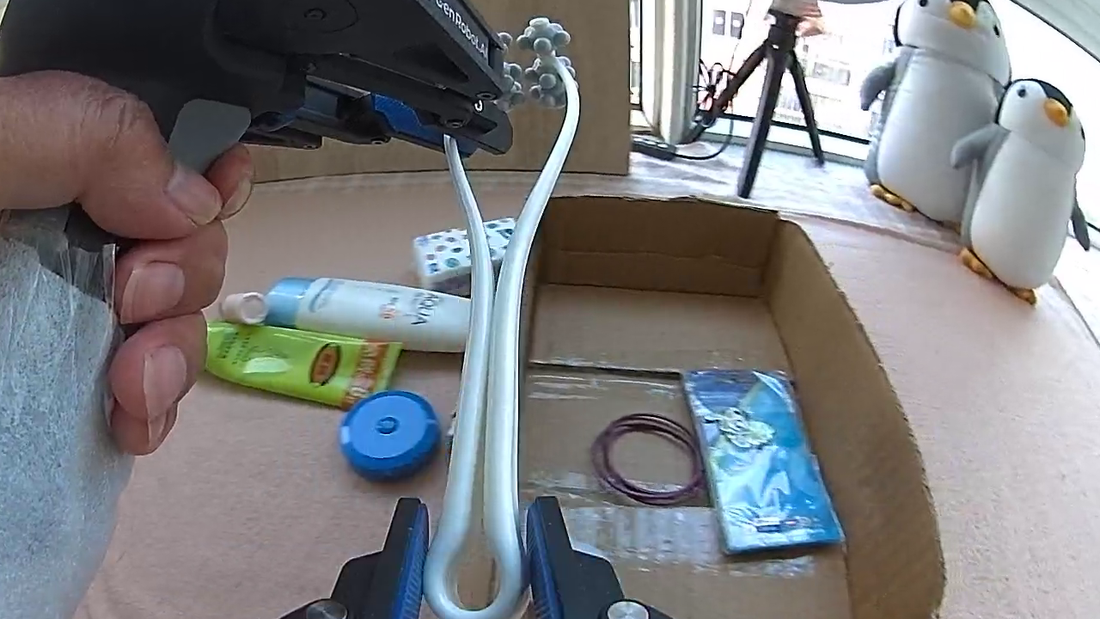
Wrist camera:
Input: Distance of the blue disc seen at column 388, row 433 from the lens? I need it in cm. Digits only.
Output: 25.5
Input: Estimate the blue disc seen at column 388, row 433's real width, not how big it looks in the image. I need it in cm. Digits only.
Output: 5.0
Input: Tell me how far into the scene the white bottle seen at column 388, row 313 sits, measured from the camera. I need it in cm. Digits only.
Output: 30.5
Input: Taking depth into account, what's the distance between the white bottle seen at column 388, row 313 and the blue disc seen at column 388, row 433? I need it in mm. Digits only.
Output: 81
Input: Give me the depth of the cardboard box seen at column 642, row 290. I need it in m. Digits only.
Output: 0.331
